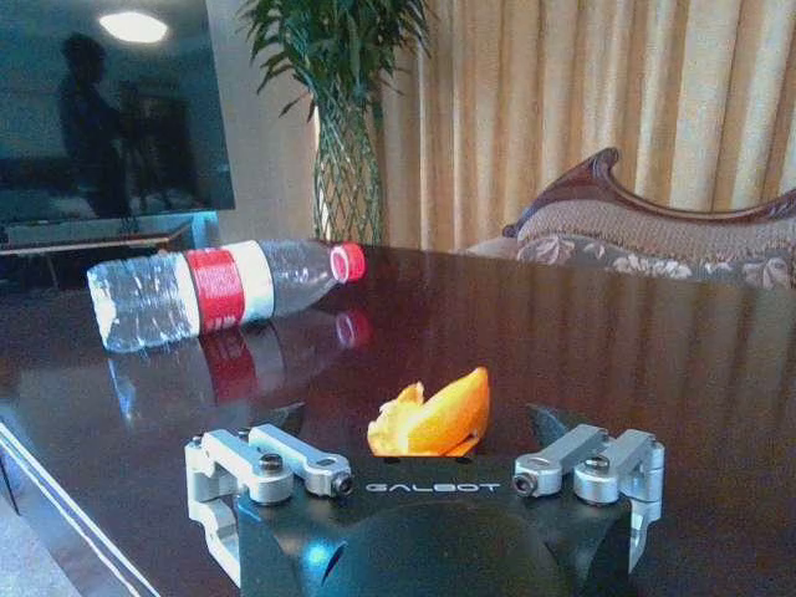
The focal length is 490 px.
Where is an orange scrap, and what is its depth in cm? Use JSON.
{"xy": [434, 419], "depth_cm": 19.4}
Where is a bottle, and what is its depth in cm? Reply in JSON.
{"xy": [213, 290], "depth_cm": 33.8}
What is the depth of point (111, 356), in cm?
34.3
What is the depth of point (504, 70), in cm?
217.6
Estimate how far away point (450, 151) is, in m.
2.442
